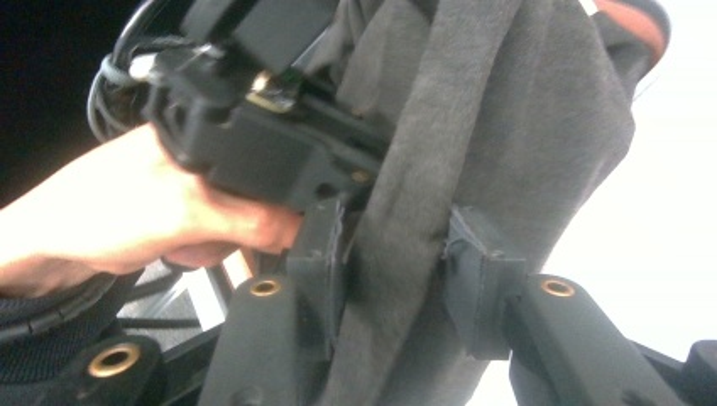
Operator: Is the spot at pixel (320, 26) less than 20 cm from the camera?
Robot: Yes
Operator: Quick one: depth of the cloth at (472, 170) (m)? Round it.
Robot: About 0.11 m
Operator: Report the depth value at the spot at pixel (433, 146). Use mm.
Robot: About 94 mm
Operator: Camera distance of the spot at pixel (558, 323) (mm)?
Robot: About 61 mm
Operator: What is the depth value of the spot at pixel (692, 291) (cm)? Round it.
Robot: About 19 cm
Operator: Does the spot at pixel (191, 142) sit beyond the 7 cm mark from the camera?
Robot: Yes
